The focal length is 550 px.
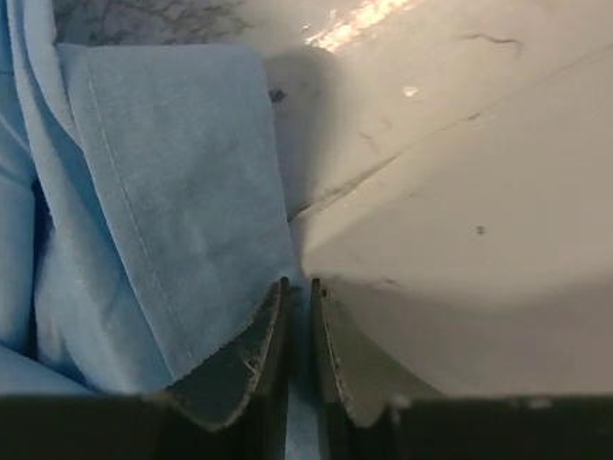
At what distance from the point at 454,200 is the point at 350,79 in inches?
1.49

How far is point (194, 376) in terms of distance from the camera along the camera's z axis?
89mm

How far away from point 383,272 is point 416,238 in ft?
0.04

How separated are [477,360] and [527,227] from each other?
3.6cm

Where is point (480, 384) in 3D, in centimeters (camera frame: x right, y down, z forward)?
(4.3, 3.8, 13.5)

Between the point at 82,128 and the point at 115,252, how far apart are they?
36 millimetres

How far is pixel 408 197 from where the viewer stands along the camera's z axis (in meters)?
0.13

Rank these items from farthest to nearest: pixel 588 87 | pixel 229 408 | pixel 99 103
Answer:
pixel 99 103 → pixel 588 87 → pixel 229 408

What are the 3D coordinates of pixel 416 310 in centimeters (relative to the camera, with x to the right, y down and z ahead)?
(2.8, 2.0, 13.9)

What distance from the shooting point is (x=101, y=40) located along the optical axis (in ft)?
0.56

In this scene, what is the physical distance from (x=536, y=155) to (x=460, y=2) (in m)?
0.04

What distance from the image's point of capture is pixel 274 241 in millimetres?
149

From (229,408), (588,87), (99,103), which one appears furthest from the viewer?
(99,103)

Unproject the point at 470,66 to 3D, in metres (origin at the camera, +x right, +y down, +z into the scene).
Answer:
(0.035, -0.035, 0.117)

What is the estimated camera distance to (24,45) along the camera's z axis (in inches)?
5.55

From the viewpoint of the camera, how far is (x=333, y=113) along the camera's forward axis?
0.14 metres

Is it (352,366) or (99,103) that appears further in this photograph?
(99,103)

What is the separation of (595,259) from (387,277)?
1.90 inches

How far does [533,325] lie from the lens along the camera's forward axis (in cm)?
12.5

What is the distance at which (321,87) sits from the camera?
136 mm

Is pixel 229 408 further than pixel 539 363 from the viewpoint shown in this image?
No

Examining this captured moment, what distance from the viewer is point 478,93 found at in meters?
0.12
